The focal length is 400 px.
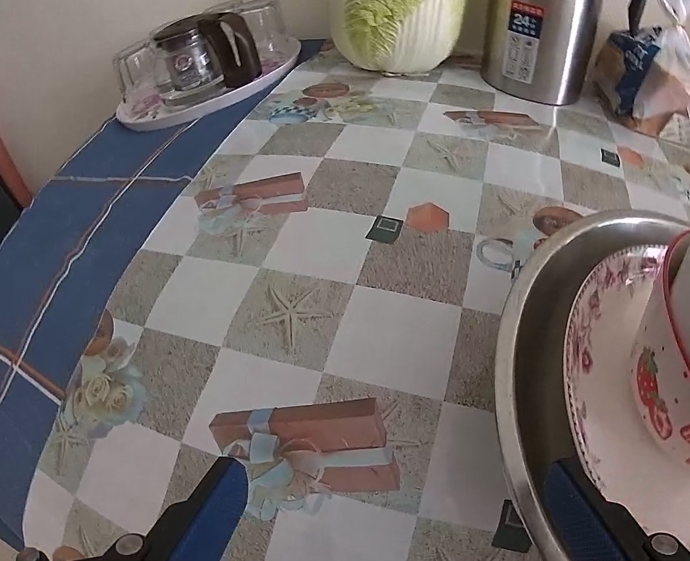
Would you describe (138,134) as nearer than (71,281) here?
No

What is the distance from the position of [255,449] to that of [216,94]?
417 mm

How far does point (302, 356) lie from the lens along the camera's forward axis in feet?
0.720

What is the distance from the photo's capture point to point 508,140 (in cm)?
33.0

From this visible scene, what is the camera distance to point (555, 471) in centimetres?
9.0

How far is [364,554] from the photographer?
0.151 meters

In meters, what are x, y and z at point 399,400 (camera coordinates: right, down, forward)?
(0.028, 0.062, 0.197)

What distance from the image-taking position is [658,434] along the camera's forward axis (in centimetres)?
11.5

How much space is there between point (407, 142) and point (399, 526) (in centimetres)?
29.7

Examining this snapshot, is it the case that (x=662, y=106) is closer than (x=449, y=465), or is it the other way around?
(x=449, y=465)

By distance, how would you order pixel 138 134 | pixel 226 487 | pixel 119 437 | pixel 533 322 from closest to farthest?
pixel 226 487 → pixel 533 322 → pixel 119 437 → pixel 138 134

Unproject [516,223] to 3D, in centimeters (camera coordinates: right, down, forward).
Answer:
(12.0, -4.4, 26.5)

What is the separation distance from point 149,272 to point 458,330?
22.4 centimetres

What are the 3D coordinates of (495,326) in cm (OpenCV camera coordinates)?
(8.7, 2.5, 21.8)

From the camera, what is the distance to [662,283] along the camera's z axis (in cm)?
11.2

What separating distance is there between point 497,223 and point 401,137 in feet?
0.423

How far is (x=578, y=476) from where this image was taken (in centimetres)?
8.2

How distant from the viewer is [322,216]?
0.941 ft

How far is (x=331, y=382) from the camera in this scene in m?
0.208

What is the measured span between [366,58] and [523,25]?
0.570 feet

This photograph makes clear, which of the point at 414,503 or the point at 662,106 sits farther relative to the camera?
the point at 662,106

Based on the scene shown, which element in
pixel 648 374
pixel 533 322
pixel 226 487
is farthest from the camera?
pixel 533 322

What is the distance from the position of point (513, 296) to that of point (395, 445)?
3.63 inches
